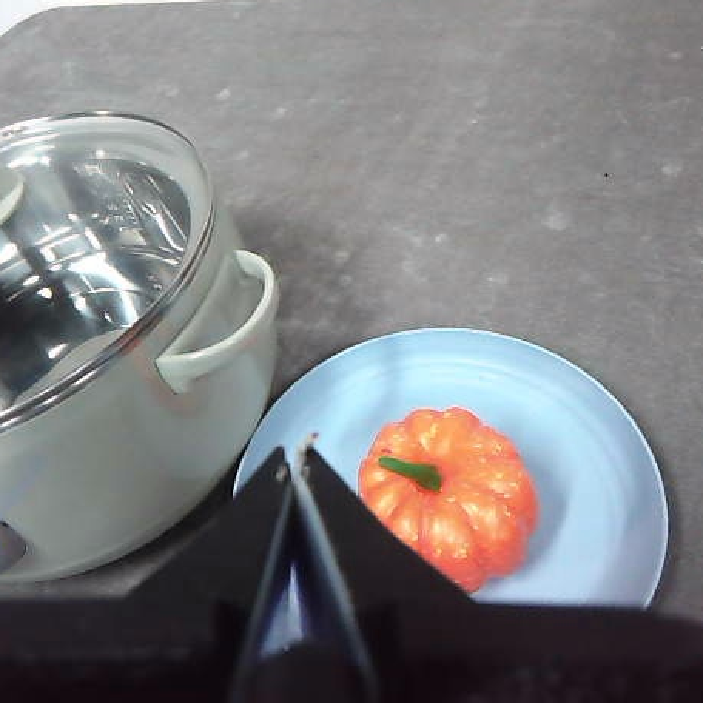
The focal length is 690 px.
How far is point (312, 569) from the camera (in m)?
0.101
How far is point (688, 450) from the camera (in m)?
0.340
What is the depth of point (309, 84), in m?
0.666
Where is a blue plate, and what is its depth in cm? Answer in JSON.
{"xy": [591, 441], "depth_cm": 34.7}
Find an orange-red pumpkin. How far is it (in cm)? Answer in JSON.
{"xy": [452, 492], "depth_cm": 29.4}
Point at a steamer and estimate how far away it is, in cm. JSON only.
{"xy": [97, 441], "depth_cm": 29.5}
